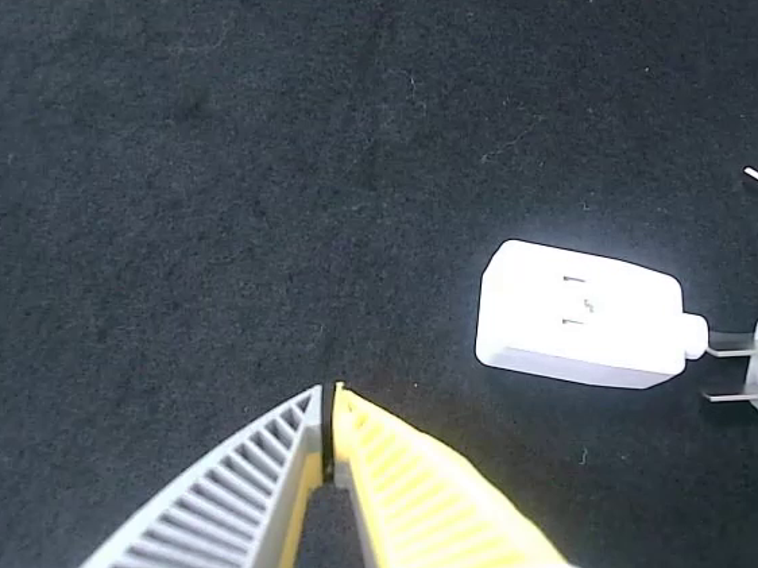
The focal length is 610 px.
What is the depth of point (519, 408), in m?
0.16
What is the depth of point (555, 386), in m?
0.17
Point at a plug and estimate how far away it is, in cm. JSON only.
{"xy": [564, 315], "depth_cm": 15.1}
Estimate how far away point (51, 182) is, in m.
0.20
